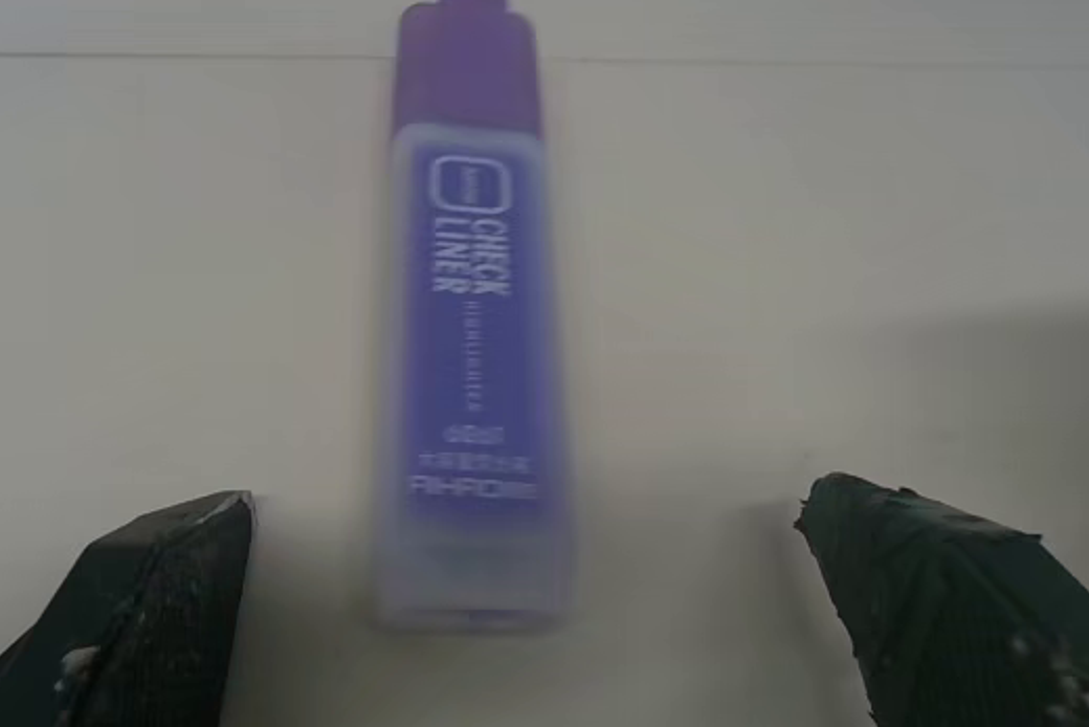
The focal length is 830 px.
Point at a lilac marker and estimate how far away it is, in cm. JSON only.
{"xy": [476, 503], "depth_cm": 9.1}
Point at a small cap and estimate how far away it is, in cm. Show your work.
Location: (465, 70)
Opposite edges: (399, 61), (535, 63)
Apparent size = √((535 − 399)² + (63 − 61)²) = 136 px
Physical size ≈ 2.3 cm
Depth = focal length × physical size / apparent size = 830 × 2.3 / 136 = 14.0 cm
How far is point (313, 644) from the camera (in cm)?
9.7
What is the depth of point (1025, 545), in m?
0.074
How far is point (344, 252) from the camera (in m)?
0.129
